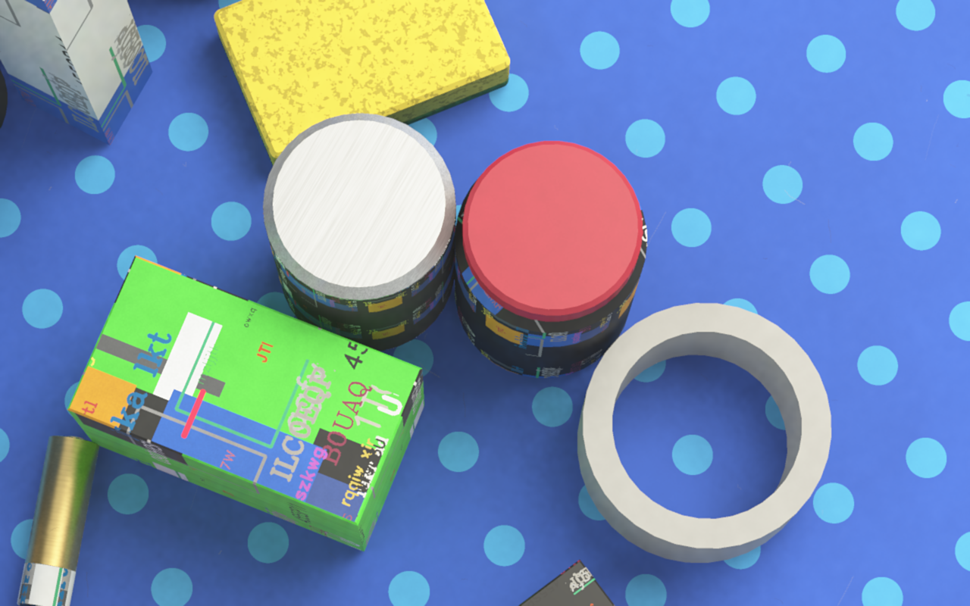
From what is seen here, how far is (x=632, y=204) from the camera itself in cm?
102.6

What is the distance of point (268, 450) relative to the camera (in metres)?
1.04

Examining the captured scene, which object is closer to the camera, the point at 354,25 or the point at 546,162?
the point at 546,162

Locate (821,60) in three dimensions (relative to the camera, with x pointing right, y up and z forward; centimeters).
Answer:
(14.5, 10.5, 116.3)

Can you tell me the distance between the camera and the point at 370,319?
1.07m

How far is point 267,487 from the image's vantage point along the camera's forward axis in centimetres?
103.8

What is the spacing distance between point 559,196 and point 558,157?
1.6 centimetres

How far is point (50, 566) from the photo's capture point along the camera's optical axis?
109.2 centimetres

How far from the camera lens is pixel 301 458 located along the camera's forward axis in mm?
1040

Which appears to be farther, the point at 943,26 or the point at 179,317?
the point at 943,26

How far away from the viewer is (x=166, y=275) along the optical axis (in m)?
1.05

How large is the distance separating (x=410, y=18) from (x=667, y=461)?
8.44 inches

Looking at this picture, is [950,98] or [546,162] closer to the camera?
[546,162]

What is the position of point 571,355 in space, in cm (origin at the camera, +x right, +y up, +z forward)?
(3.5, -2.1, 108.6)

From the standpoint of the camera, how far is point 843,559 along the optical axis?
43.99 inches

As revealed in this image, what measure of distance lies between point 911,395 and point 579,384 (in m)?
0.14

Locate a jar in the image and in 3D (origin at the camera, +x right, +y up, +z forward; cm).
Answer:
[548, 258], at (2.4, 1.7, 102.1)

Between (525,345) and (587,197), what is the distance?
0.07m
